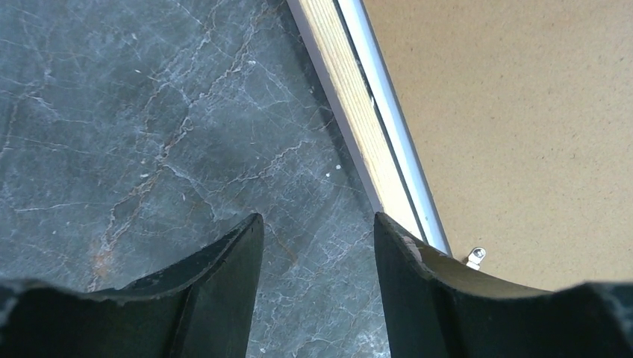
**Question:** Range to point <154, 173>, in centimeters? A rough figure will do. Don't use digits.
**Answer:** Sixteen centimetres

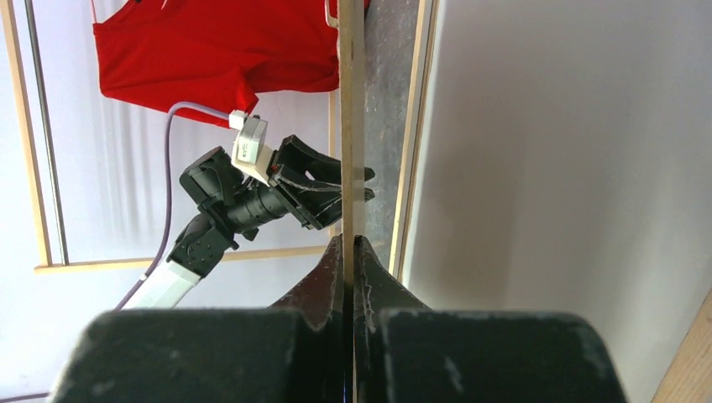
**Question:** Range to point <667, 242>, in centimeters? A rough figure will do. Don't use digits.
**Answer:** Seventeen centimetres

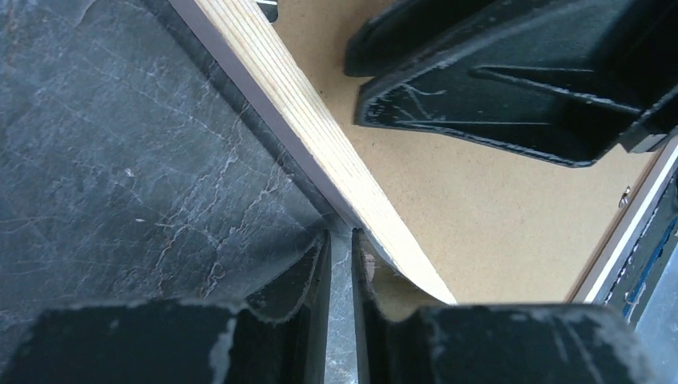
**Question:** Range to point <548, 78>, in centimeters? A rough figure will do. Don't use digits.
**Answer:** Ten centimetres

